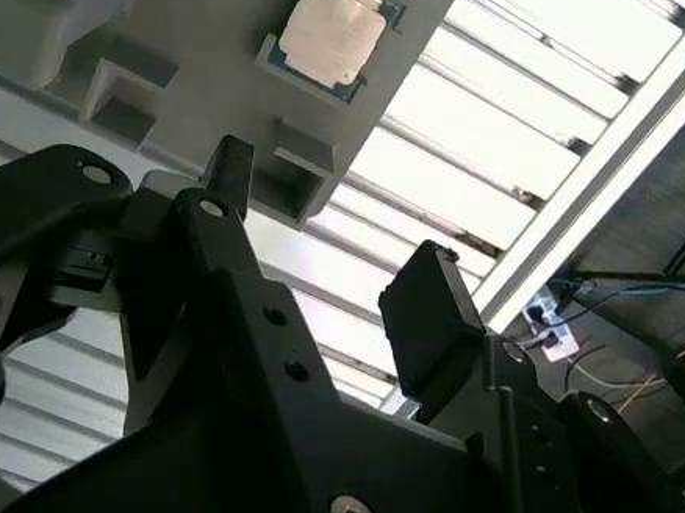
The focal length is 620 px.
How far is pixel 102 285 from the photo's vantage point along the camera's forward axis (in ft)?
0.332

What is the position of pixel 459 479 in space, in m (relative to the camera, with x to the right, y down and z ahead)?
(0.016, 0.030, 0.086)

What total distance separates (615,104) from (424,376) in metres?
0.279

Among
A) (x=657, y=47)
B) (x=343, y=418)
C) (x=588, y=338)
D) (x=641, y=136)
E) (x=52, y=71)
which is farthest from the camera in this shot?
(x=588, y=338)

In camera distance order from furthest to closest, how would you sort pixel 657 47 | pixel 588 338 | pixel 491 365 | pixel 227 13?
pixel 588 338 > pixel 657 47 > pixel 227 13 > pixel 491 365

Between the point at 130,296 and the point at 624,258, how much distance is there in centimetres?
141.1

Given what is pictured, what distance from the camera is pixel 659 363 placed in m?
1.490

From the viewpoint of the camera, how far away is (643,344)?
1.460 m

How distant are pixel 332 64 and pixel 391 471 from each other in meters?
0.260

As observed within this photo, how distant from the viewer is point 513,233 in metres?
0.387

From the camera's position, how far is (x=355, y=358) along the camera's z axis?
1.423ft

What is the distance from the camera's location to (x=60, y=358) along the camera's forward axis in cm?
42.2

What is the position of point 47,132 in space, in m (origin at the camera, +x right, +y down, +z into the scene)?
(-0.168, -0.071, 0.339)

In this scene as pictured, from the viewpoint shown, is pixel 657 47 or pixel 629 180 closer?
pixel 657 47

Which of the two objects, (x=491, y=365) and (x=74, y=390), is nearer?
(x=491, y=365)

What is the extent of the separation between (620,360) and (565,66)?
4.372 ft

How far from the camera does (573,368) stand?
59.80 inches

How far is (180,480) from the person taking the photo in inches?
2.59

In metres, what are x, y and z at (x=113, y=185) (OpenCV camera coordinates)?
(-0.039, -0.012, 0.101)

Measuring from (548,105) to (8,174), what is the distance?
0.313 meters

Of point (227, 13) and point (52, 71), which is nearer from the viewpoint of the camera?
point (52, 71)

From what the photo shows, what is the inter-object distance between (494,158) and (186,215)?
0.287 meters

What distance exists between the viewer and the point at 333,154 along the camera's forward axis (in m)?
0.348
